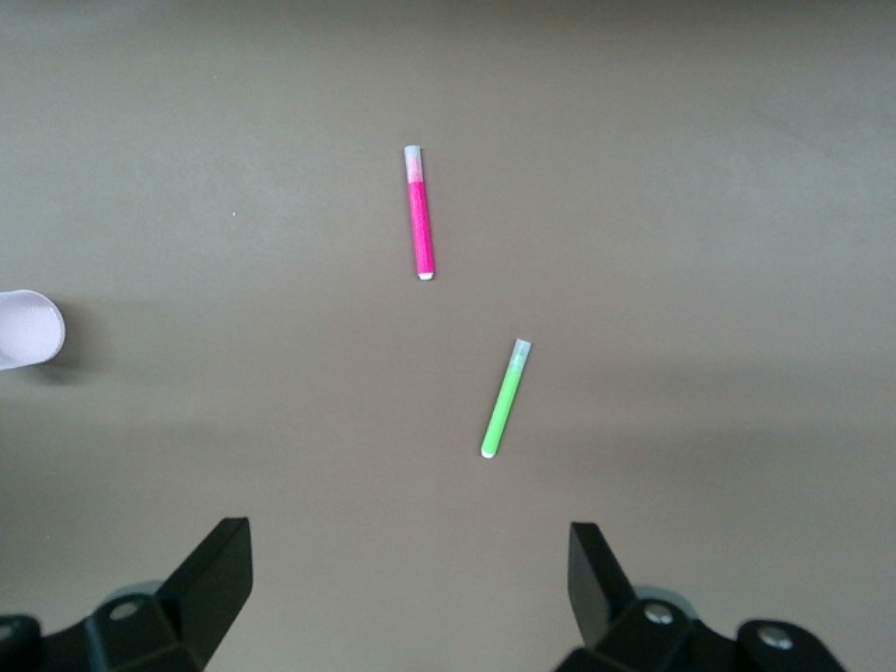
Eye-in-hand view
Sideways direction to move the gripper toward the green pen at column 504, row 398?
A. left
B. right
B
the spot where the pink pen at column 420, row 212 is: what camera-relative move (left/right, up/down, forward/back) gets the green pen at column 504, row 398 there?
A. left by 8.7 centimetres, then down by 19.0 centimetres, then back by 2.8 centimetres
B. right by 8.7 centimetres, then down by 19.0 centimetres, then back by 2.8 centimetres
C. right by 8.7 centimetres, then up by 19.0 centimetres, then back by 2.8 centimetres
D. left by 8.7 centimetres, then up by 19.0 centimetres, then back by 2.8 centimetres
D
